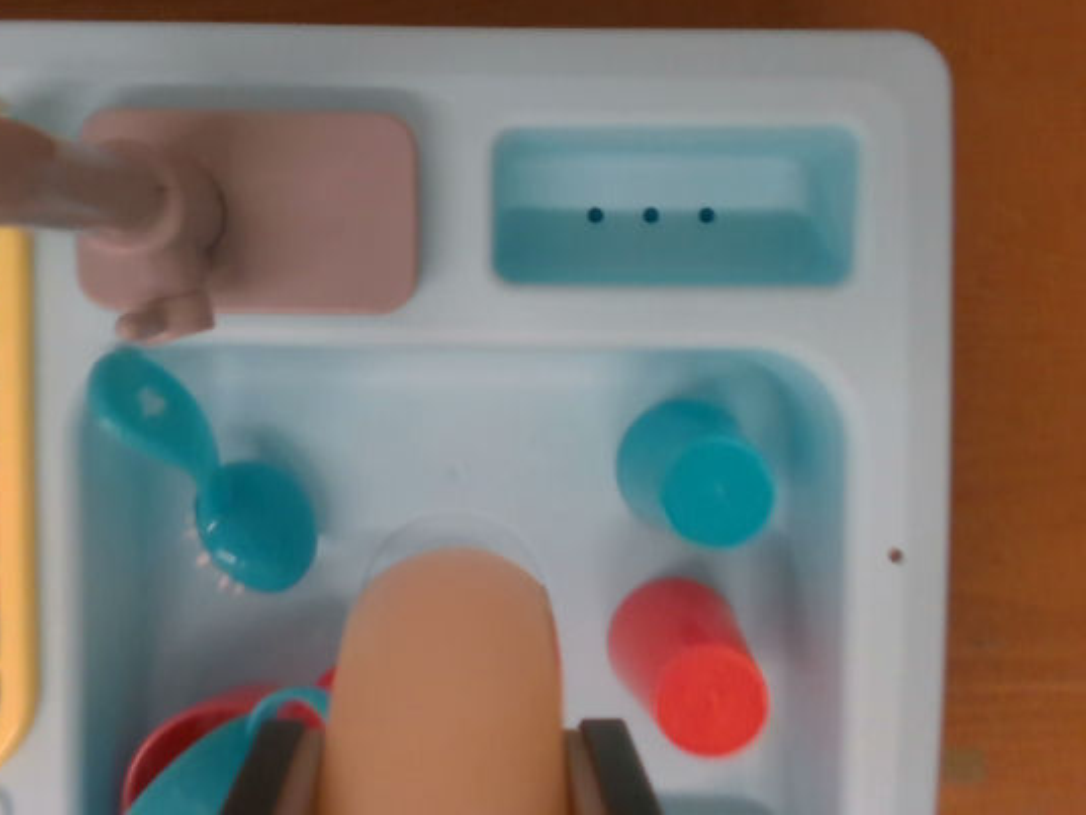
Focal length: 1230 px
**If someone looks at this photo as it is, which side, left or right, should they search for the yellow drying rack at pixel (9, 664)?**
left

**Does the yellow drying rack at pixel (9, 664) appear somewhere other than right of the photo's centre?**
yes

